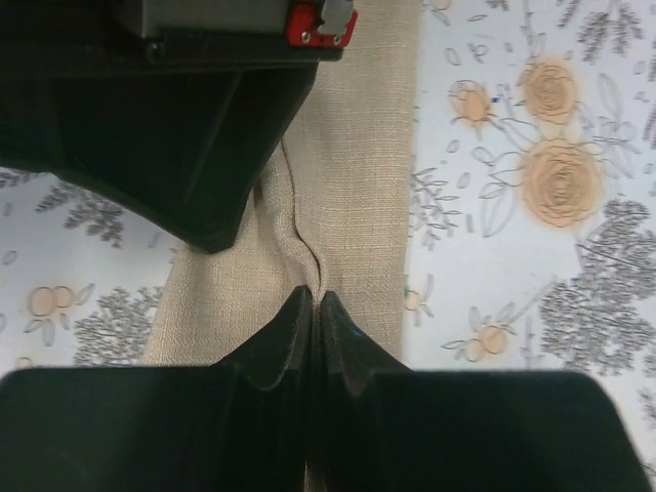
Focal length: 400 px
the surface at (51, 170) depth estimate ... 7.3 cm.
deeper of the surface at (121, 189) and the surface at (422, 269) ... The surface at (422, 269).
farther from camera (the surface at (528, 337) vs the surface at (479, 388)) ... The surface at (528, 337).
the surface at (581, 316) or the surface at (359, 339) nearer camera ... The surface at (359, 339).
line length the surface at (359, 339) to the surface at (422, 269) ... 8.7 cm.
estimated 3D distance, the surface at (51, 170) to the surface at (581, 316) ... 20.6 cm.
